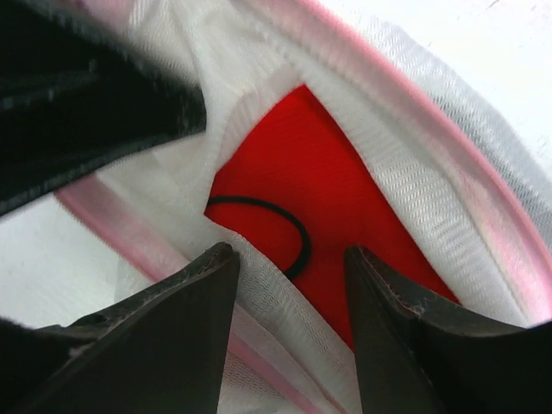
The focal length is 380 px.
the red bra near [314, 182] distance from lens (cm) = 14.5
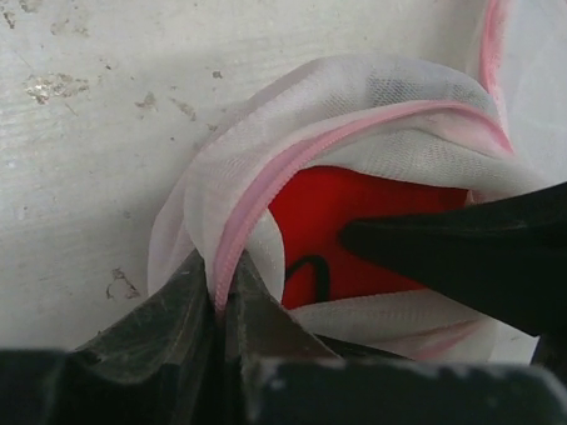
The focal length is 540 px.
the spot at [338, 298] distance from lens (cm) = 22.3
